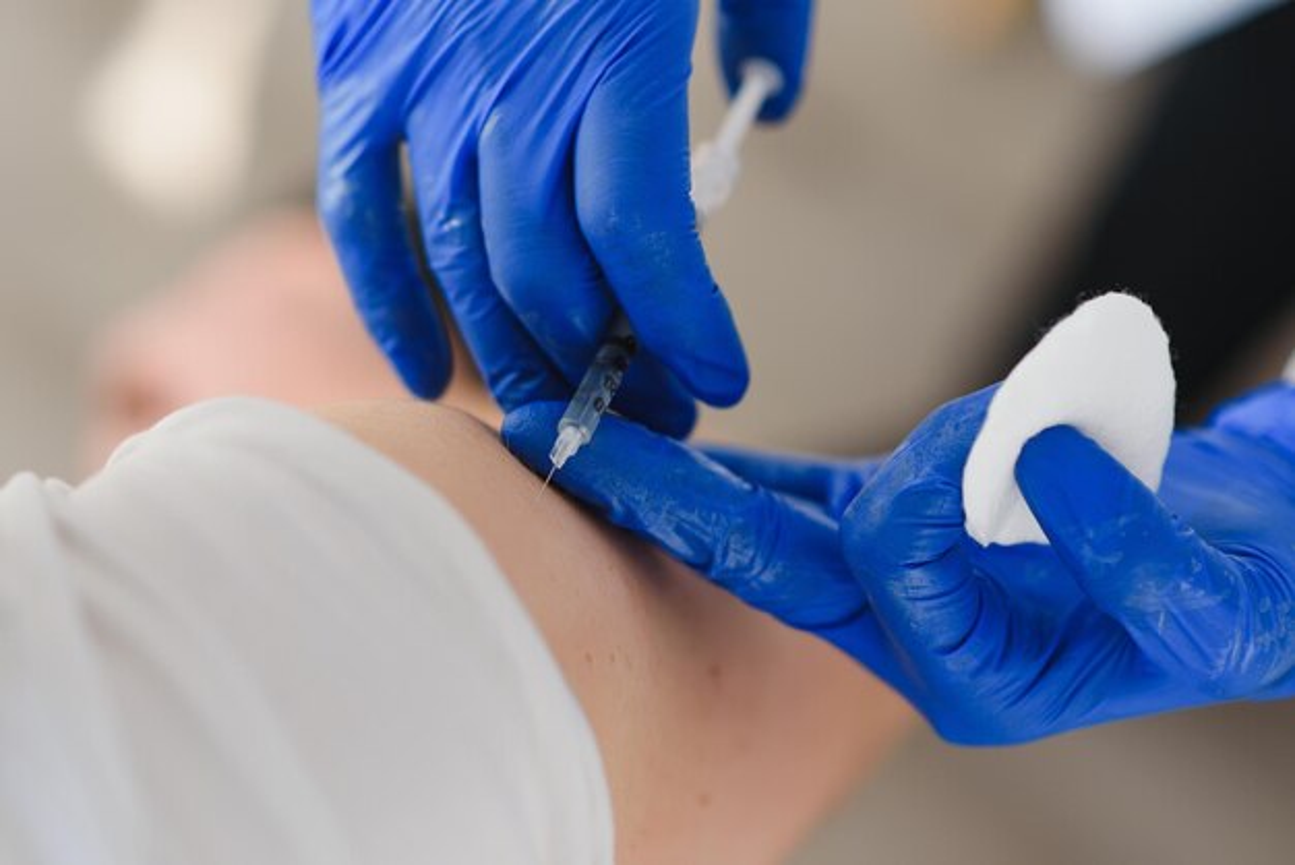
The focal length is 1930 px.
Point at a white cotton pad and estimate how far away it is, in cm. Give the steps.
Location: (1080, 396)
Edge pixels: (967, 530), (1159, 321)
Apparent size = √((1159 - 967)² + (530 - 321)²) = 284 px
Physical size ≈ 5.2 cm
Distance = focal length × physical size / apparent size = 1930 × 5.2 / 284 = 35.3 cm
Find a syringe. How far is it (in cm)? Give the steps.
Location: (706, 205)
Edge pixels: (545, 483), (772, 65)
Apparent size = √((772 - 545)² + (483 - 65)²) = 476 px
Physical size ≈ 11.0 cm
Distance = focal length × physical size / apparent size = 1930 × 11.0 / 476 = 44.6 cm
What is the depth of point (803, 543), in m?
0.40
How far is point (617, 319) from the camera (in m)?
0.42
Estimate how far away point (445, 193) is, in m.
0.43
